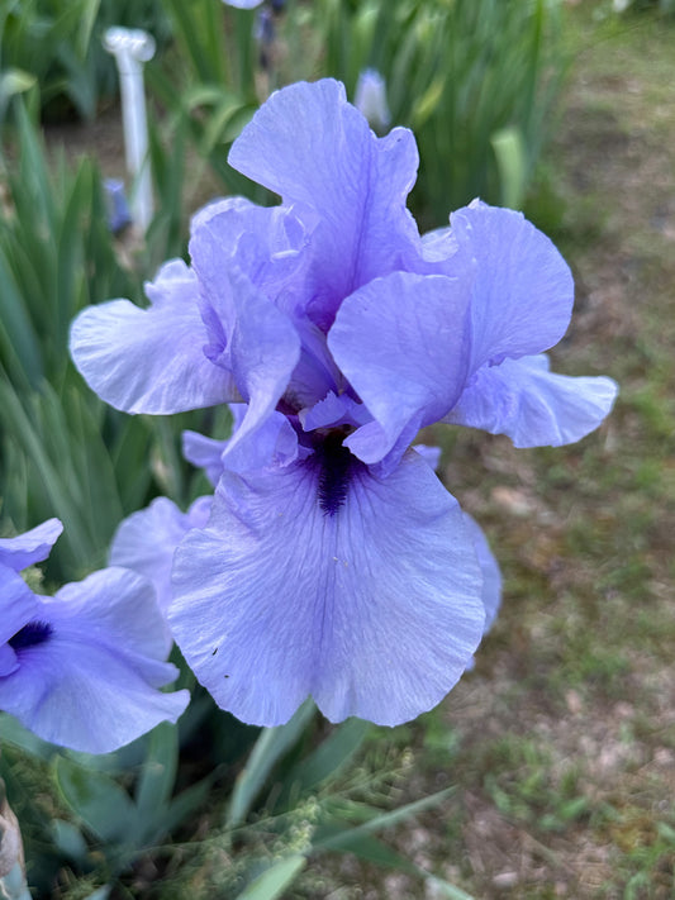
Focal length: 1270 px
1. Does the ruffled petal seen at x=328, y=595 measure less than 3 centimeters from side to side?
no
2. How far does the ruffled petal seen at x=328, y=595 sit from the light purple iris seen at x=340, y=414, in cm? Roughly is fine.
5 centimeters
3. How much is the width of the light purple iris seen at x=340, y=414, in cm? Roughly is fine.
12 centimeters
